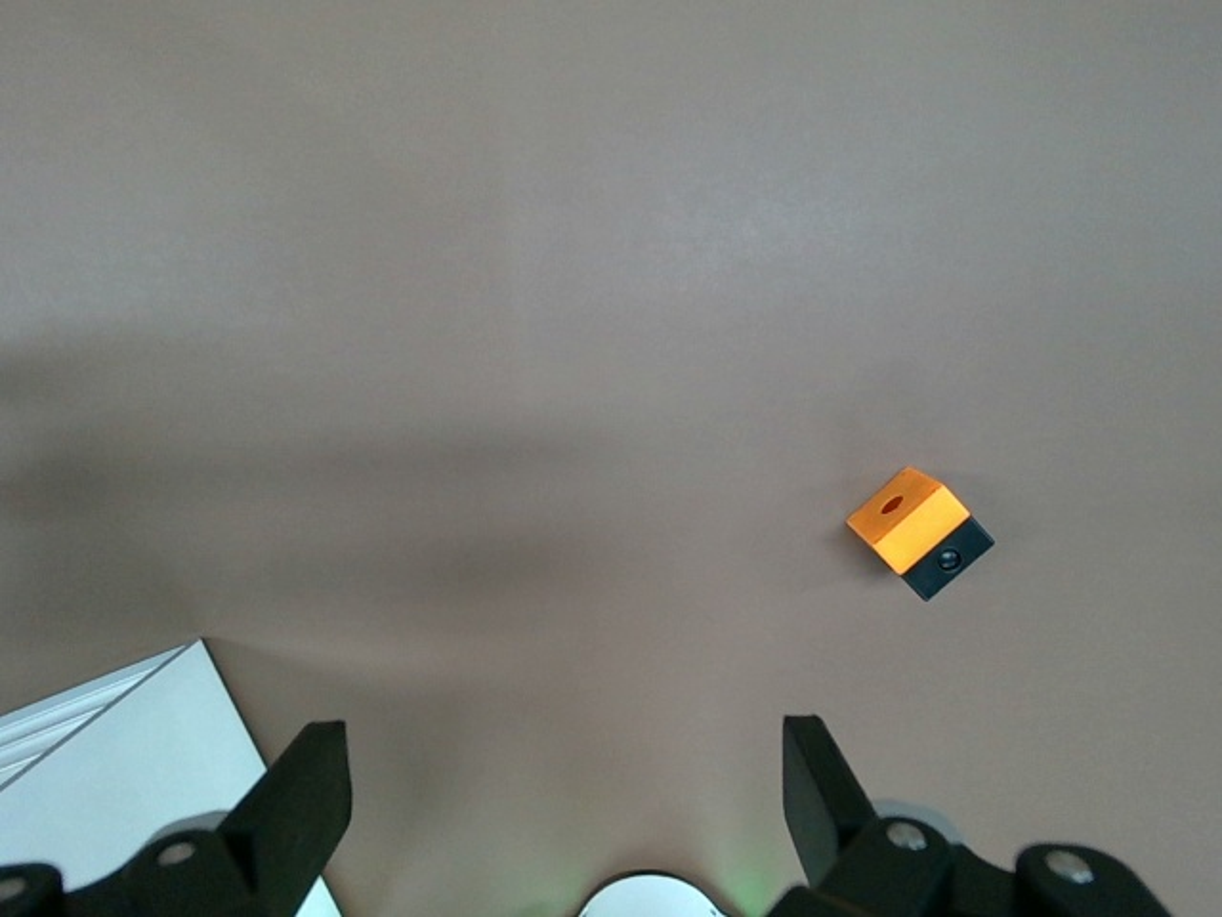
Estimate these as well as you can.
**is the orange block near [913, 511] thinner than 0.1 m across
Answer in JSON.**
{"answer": true}

